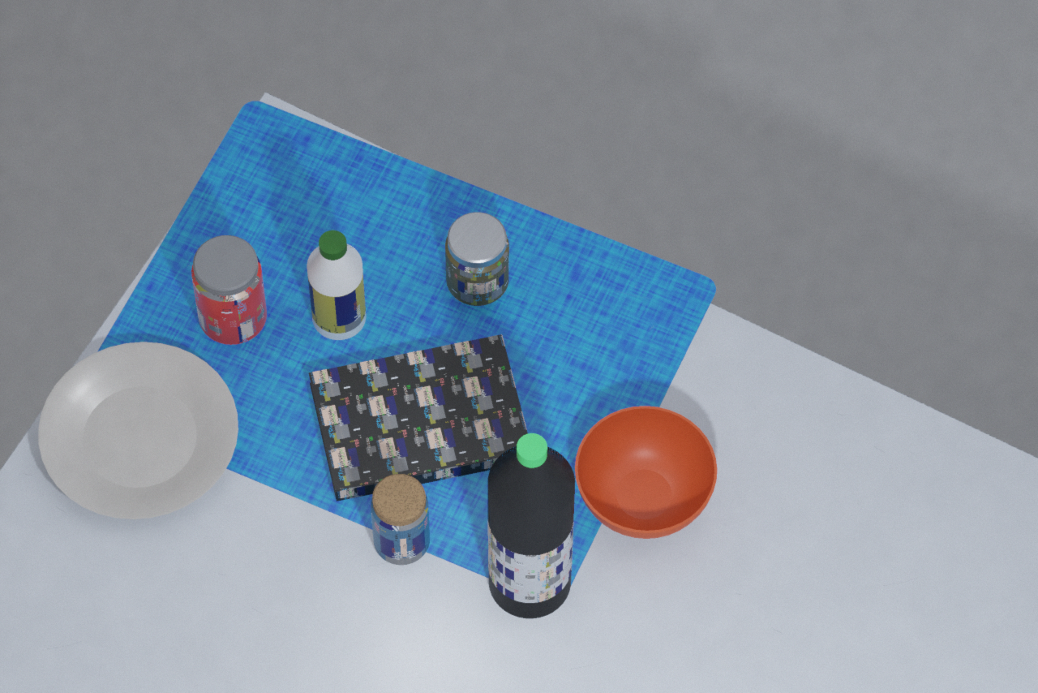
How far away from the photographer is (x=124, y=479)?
3.62 meters

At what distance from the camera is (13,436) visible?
435.5 cm

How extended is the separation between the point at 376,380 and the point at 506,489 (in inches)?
14.46

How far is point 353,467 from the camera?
3607 millimetres

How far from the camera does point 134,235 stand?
4.50 meters

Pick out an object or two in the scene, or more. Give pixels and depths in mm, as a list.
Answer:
- bowl (645, 471): 3629 mm

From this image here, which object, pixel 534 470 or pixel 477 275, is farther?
pixel 477 275

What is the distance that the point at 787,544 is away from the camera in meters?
3.59

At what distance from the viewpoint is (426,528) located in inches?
139.29

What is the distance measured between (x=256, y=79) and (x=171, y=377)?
1.03 metres

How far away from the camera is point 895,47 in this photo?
4654mm

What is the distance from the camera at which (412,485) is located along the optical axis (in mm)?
3502

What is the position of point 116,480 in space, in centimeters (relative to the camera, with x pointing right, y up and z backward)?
(-43.4, -14.5, -362.1)

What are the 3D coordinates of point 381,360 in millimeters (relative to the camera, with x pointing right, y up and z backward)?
(-150, -16, -3671)

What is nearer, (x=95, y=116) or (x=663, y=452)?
(x=663, y=452)

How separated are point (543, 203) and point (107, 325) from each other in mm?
962

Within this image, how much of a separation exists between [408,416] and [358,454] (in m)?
0.07

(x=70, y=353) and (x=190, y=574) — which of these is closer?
(x=190, y=574)
